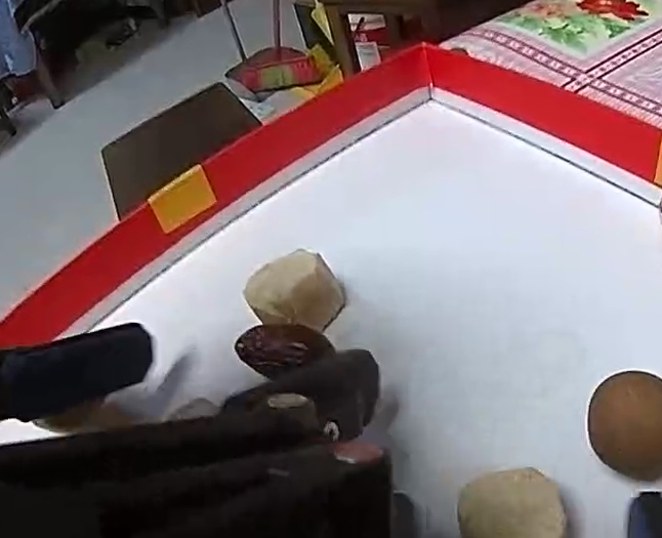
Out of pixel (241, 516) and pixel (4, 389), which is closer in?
Pixel (241, 516) is closest.
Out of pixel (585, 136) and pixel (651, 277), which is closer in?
Pixel (651, 277) is closest.
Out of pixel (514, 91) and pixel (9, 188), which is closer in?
Pixel (514, 91) is closest.
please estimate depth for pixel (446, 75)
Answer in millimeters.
Somewhere near 252 mm.
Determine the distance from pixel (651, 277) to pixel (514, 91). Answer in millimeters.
~93 mm
